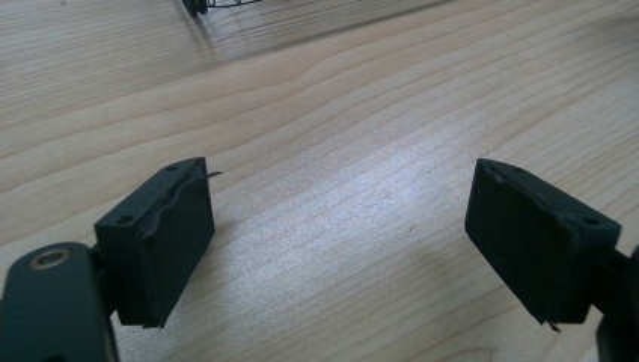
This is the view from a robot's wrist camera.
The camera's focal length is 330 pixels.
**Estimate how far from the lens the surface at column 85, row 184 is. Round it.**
0.11m, roughly.

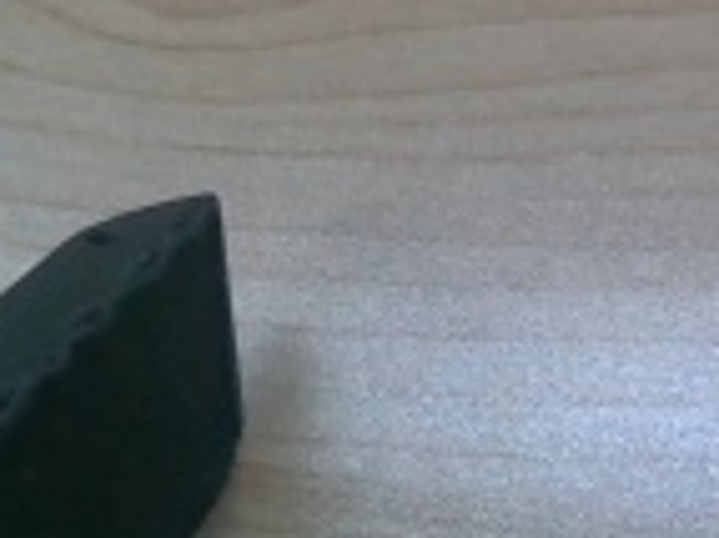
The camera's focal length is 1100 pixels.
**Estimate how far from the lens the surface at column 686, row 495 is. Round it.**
0.10m, roughly.

